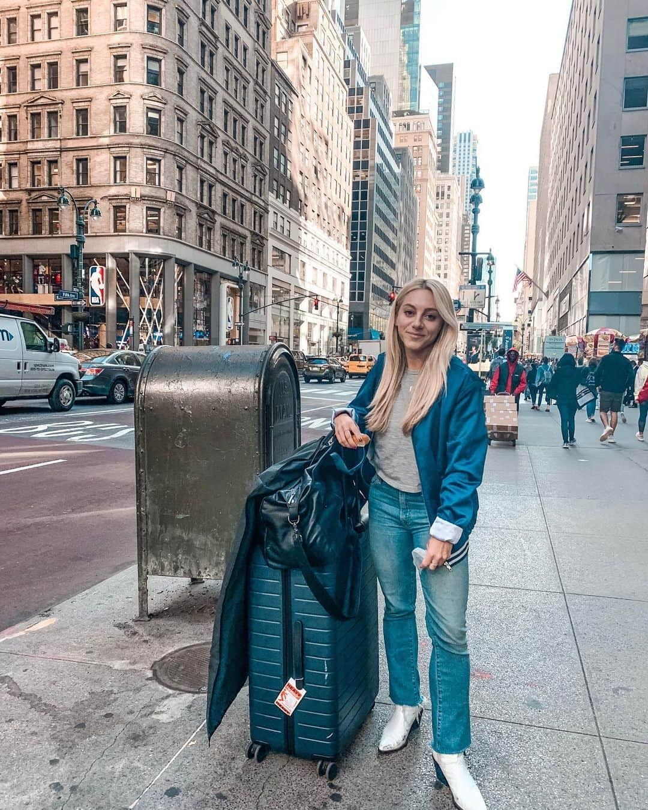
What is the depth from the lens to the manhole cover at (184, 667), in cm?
332.8
